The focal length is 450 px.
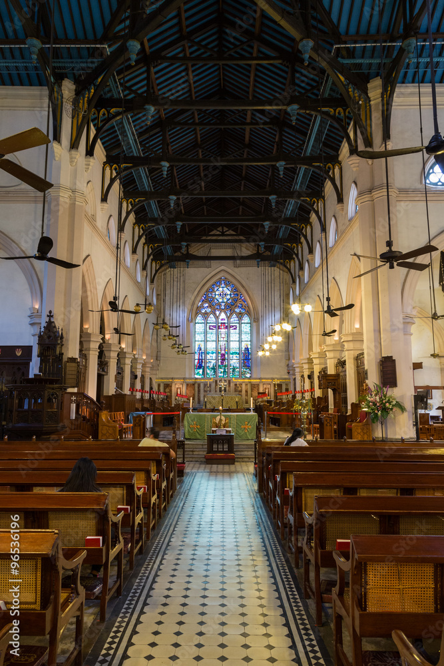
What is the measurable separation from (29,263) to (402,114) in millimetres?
10544

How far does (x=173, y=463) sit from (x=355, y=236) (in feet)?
27.6

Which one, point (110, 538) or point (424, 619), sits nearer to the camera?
point (424, 619)

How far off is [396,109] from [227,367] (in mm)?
18162

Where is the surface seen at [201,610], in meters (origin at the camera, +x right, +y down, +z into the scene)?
(-0.17, 2.22, 3.61)

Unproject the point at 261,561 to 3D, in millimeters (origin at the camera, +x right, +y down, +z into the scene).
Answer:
(414, 2406, 4754)

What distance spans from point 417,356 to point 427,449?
12964mm

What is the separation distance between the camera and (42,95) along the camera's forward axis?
12.0m

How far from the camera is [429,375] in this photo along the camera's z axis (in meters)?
18.7

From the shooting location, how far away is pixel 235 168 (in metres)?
20.3

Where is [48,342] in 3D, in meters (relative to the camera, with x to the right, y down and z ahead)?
(-3.96, 0.22, 10.30)

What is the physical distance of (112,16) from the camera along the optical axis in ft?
32.1

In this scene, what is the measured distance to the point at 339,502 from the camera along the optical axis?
326 centimetres

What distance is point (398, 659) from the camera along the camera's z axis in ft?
8.44

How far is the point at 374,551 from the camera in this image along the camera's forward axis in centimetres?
225

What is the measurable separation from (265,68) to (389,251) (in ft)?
30.9

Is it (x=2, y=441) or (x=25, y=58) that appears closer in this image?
(x=2, y=441)

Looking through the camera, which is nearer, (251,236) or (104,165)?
(104,165)

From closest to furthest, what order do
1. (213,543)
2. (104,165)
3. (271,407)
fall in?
(213,543) → (104,165) → (271,407)

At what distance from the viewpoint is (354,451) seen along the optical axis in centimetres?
682

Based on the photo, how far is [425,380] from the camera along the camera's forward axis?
18500 mm

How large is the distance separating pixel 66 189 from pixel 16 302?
3.66 m

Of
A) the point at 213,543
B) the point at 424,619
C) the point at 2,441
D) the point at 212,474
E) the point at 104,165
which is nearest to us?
the point at 424,619
